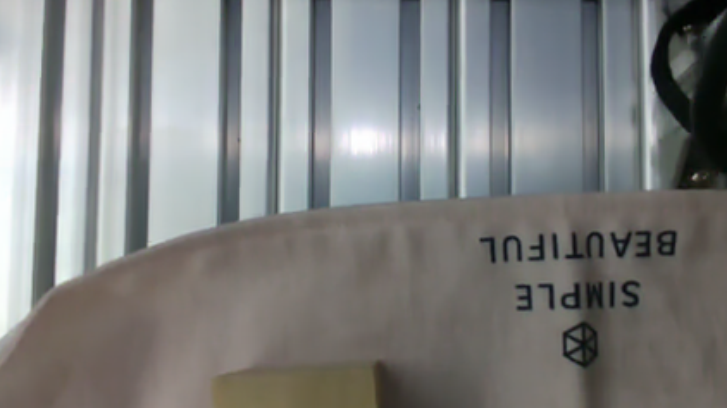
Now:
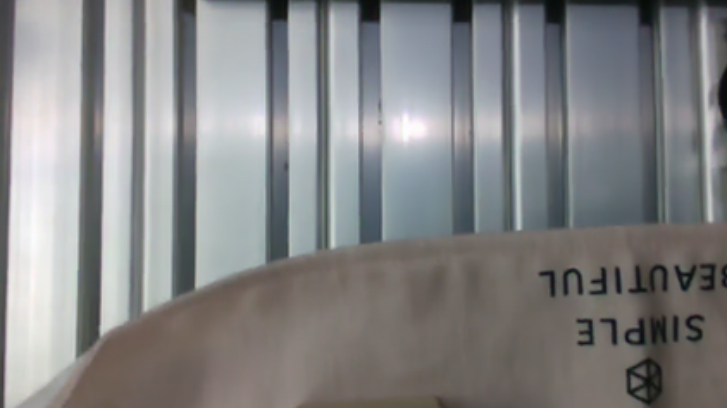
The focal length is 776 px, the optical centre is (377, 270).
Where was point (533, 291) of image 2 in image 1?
[474, 257]
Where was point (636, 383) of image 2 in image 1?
[572, 345]
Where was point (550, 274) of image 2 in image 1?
[490, 240]
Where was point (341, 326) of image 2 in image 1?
[287, 291]
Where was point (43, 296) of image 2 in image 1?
[1, 262]
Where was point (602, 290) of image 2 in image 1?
[540, 256]
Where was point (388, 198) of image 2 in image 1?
[335, 169]
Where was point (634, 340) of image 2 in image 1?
[570, 304]
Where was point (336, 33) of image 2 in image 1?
[289, 10]
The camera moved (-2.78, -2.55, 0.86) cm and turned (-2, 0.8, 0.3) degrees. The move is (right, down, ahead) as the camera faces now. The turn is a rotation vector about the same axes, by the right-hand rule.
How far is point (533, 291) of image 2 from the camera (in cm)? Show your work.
Match in image 1: (474, 257)
Lens distortion: small
Without the rotation = (474, 257) rotated by (2, -0.8, -0.3) degrees = (463, 229)
Shift in x = 463 - 533 = -70 px
Pixels from centre = 463 - 377 = 86 px
Depth = (focal length * move right - pixels from centre * move ahead) / shift = (776 * (-2.78) - 86 * 0.86) / (-70) = (-2157.28 - 73.96) / (-70) = -2231.24 / (-70) = 31.9 cm
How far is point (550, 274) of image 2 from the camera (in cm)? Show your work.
Match in image 1: (490, 240)
Lens distortion: small
Without the rotation = (490, 240) rotated by (2, -0.8, -0.3) degrees = (479, 212)
Shift in x = 479 - 550 = -71 px
Pixels from centre = 479 - 377 = 102 px
Depth = (focal length * move right - pixels from centre * move ahead) / shift = (776 * (-2.78) - 102 * 0.86) / (-71) = (-2157.28 - 87.72) / (-71) = -2245 / (-71) = 31.6 cm
